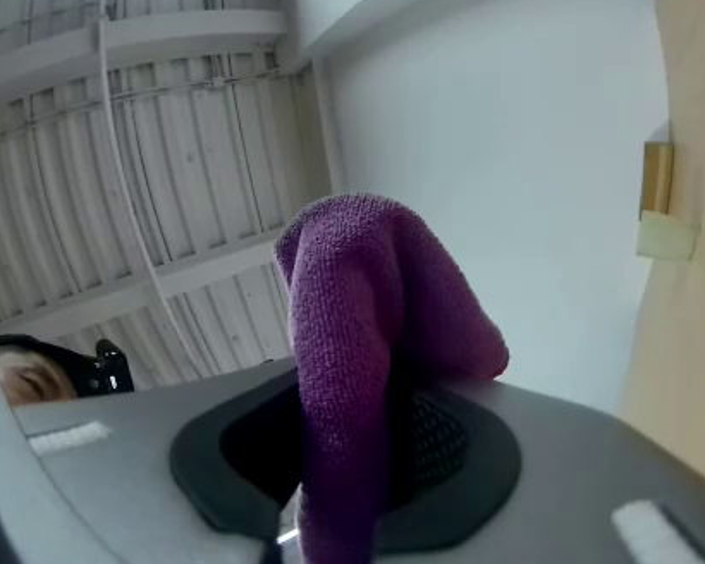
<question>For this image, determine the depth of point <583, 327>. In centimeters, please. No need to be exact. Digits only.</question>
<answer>86</answer>
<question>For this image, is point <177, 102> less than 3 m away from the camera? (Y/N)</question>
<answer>Y.</answer>
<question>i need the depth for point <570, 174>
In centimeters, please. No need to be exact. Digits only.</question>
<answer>67</answer>
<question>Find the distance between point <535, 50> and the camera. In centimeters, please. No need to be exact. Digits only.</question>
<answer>53</answer>
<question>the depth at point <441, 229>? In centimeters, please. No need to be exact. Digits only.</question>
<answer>125</answer>
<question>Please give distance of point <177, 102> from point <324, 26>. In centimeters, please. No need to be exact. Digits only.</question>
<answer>105</answer>
